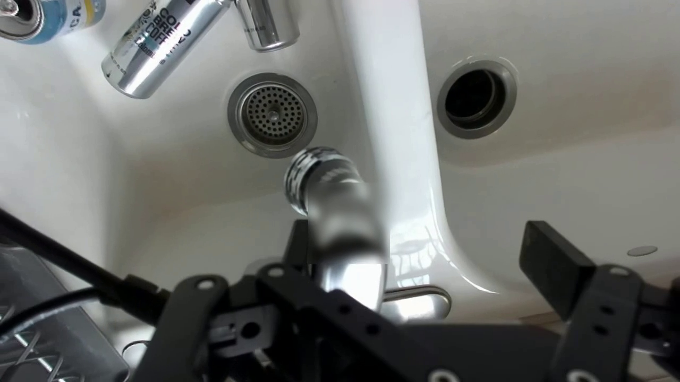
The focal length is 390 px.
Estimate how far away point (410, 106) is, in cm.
30.5
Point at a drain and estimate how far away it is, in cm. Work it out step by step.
Pixel: (270, 107)
Edge pixels: (228, 115), (316, 115)
Size in pixels = 316 - 228 = 88 px
Actual size ≈ 11.5 cm
Distance = focal length · actual size / size in pixels = 390 · 11.5 / 88 = 51.0 cm
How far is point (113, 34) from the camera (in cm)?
44.1
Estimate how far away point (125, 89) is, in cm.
42.6
